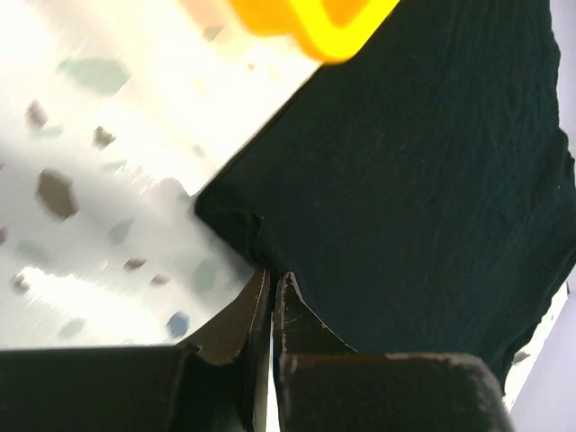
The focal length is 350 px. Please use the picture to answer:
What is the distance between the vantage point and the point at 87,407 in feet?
0.099

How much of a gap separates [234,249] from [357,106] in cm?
12.6

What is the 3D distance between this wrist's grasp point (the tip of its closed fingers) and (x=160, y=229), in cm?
6.7

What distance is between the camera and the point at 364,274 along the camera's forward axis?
292 millimetres

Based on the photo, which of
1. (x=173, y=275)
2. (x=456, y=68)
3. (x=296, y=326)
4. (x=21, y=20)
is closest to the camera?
(x=296, y=326)

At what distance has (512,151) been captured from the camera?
0.410 metres

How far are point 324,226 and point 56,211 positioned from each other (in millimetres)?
158

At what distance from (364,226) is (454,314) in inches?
9.06

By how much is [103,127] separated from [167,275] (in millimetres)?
79

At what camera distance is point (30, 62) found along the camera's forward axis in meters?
0.129

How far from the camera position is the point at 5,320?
0.145 metres

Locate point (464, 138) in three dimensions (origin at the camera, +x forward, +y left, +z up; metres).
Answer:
(0.336, -0.165, 0.078)

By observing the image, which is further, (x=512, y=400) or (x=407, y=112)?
(x=512, y=400)

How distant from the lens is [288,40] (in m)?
0.193

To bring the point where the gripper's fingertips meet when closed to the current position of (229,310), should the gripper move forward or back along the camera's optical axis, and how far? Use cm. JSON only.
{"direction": "back", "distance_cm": 4.9}

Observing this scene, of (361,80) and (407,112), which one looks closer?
(361,80)

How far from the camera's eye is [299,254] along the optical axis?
24.0cm

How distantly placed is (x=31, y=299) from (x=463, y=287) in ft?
1.379

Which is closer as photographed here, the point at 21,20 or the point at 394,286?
the point at 21,20

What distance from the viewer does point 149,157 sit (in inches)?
6.44

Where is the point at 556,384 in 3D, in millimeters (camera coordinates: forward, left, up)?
(769, -582, -367)

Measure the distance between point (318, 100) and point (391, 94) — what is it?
0.071 metres

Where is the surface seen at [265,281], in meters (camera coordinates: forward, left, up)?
(0.127, 0.010, -0.023)

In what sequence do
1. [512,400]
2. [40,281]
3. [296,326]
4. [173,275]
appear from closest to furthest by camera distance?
[296,326]
[40,281]
[173,275]
[512,400]

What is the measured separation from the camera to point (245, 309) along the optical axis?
0.325 feet

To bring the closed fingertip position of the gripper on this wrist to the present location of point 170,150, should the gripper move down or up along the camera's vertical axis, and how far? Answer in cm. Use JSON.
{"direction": "up", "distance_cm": 5.7}

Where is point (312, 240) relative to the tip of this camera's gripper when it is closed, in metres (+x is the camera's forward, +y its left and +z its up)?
(0.096, -0.021, 0.009)
